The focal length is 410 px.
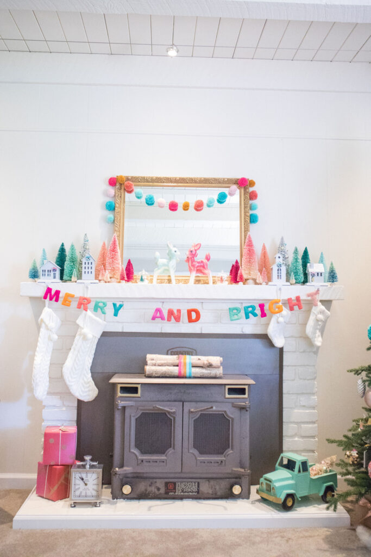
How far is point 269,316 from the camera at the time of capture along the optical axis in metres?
3.10

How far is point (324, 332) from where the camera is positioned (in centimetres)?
322

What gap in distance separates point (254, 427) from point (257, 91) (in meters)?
2.62

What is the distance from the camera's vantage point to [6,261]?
125 inches

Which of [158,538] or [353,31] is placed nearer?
[158,538]

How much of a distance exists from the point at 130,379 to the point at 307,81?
107 inches

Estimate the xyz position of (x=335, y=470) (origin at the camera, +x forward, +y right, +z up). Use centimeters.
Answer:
(311, 114, -145)

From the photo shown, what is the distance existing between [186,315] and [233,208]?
0.92m

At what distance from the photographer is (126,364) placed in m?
3.00

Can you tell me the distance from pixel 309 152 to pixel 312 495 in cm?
255

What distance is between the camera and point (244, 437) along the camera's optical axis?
2.71m

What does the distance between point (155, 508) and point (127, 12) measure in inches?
119

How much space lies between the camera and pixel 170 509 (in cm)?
253

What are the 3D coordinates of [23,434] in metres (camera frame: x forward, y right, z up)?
(3.07, -1.21, -1.16)

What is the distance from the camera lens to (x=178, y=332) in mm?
3066

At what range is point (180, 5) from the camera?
2387 mm

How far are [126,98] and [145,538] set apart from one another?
3.08 meters

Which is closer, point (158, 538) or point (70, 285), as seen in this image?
point (158, 538)

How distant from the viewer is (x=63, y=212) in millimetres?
3213

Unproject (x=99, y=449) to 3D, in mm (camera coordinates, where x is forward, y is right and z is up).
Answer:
(2932, -611, -1217)

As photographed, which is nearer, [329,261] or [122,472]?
[122,472]
